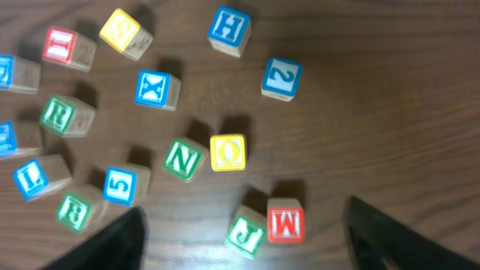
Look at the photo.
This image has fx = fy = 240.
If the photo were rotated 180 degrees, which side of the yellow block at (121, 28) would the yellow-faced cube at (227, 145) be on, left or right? left
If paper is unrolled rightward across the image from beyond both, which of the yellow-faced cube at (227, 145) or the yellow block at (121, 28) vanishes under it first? the yellow block
